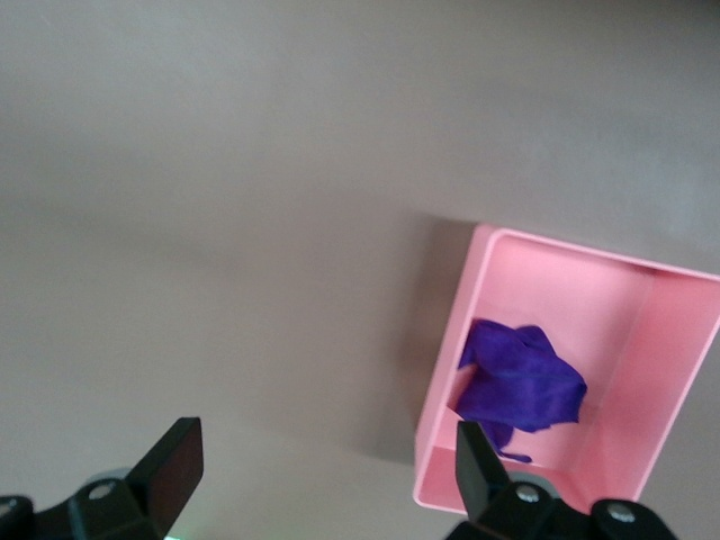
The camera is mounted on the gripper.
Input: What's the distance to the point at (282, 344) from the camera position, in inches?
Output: 21.7
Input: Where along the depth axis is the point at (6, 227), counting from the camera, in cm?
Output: 52.1
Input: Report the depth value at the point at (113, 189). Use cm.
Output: 50.5
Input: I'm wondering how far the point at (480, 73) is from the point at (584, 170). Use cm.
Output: 15.9
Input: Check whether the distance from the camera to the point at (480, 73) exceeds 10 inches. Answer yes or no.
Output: Yes.
